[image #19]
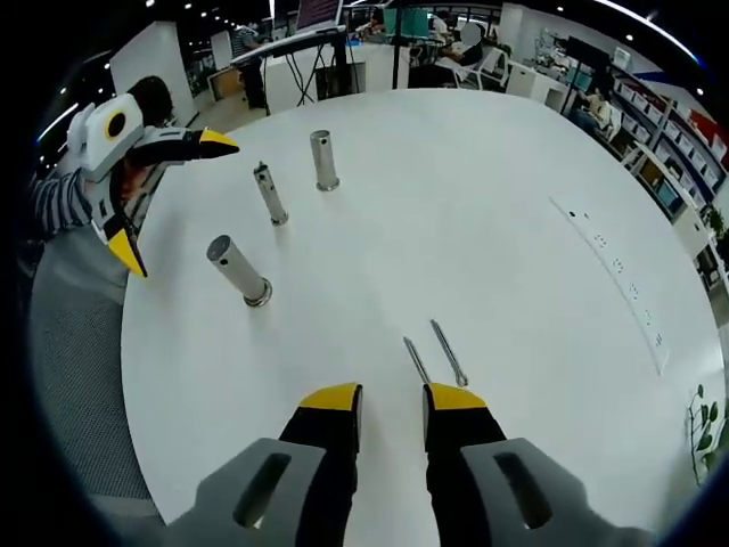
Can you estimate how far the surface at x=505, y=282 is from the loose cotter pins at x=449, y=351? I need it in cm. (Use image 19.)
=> 7.9
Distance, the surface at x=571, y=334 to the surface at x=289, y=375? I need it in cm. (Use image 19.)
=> 22.9
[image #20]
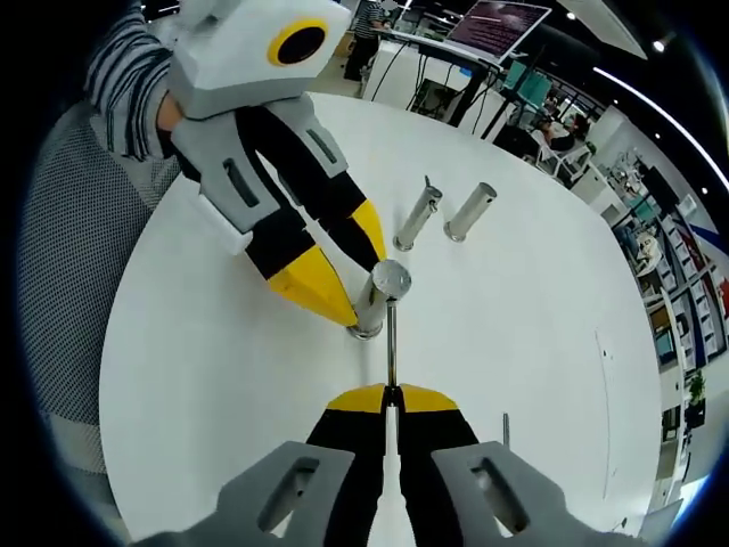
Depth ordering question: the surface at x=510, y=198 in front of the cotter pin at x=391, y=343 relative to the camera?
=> No
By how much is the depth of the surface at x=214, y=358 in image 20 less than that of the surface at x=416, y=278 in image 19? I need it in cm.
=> 6.4
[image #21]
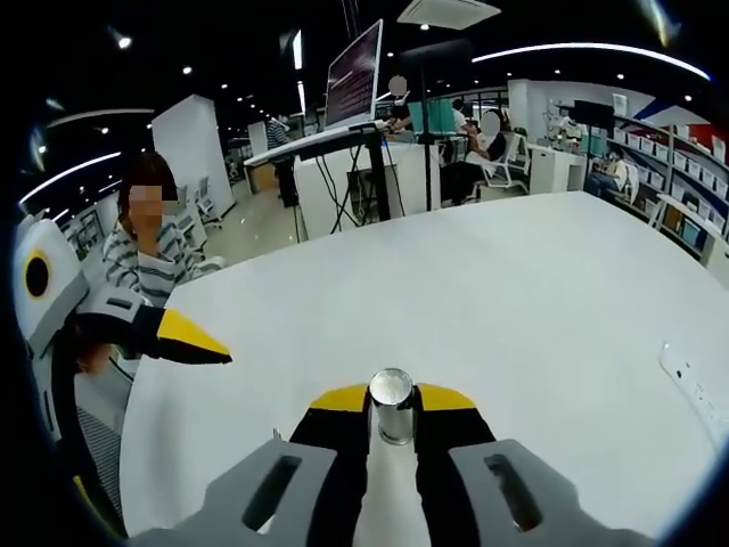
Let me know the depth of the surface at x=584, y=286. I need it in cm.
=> 21.8
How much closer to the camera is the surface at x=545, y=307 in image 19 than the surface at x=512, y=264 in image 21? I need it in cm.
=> 10.4
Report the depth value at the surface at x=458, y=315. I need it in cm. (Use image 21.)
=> 21.8
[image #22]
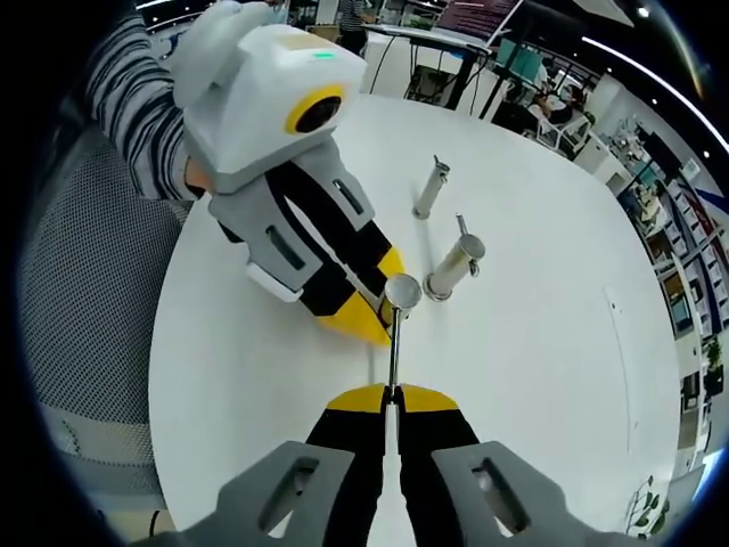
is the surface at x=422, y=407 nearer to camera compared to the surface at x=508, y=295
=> Yes
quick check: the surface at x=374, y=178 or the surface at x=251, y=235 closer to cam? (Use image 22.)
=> surface at x=251, y=235
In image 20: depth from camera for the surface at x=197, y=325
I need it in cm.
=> 12.7
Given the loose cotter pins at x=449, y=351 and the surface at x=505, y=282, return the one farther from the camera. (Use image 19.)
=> surface at x=505, y=282
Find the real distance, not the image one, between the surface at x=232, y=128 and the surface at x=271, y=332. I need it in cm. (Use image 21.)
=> 551.8
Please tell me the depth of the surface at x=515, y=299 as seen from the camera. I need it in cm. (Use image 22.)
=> 21.3
